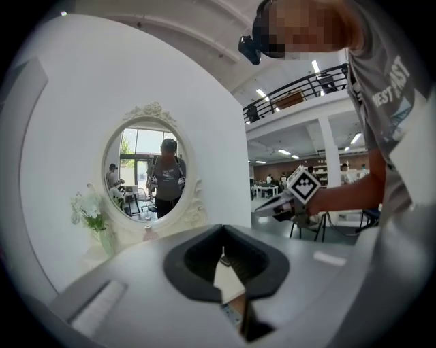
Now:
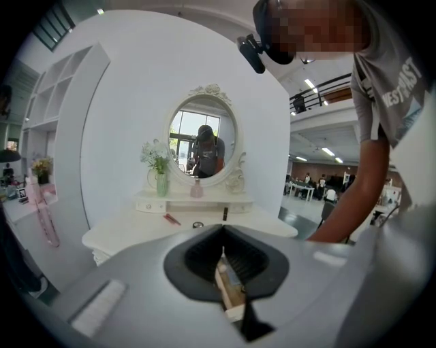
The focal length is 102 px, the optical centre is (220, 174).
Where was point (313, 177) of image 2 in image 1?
[274, 177]
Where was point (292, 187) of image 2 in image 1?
[258, 189]
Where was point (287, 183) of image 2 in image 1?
[252, 187]
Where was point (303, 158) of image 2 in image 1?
[262, 161]
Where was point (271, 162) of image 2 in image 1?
[232, 181]
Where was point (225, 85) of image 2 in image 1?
[168, 105]
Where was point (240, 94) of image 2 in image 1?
[188, 111]
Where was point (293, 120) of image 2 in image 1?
[249, 129]
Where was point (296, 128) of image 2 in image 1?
[252, 136]
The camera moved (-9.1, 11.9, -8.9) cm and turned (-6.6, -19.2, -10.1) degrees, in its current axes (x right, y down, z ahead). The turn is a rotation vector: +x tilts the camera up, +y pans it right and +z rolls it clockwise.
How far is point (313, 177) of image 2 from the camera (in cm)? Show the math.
In image 1: (274, 177)
Lens distortion: too large to triangulate
Depth by eye ~ 440.7 cm
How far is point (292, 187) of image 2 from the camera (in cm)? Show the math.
In image 1: (258, 189)
Lens distortion: too large to triangulate
Depth by eye ~ 526.7 cm
